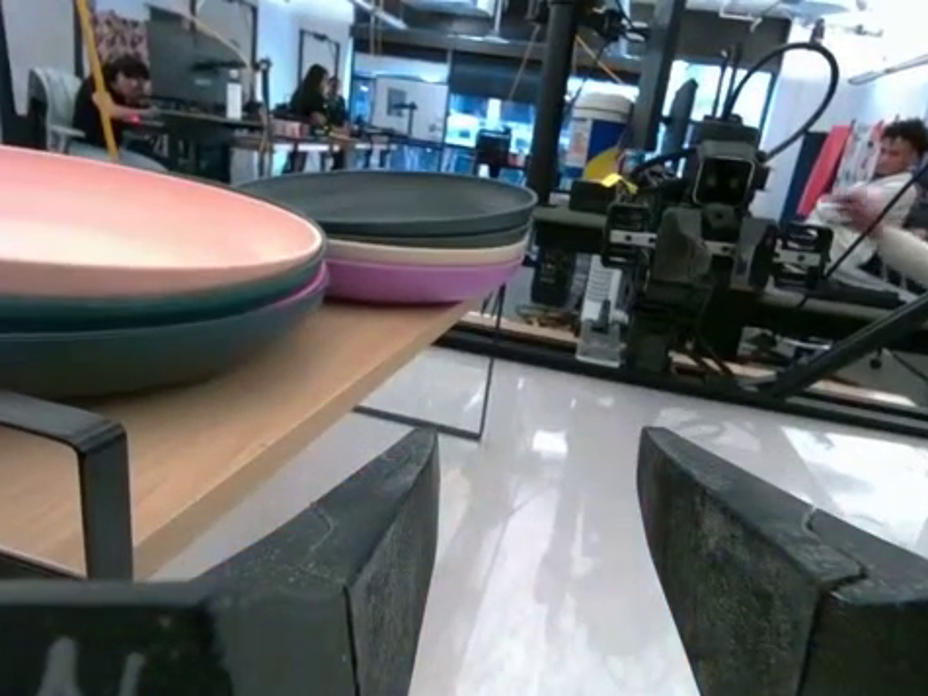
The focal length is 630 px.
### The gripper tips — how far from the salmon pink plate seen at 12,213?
12.4 inches

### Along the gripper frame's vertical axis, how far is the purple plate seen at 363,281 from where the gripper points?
0.8 inches down

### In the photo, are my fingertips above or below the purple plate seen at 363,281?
below

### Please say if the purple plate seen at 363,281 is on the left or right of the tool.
left

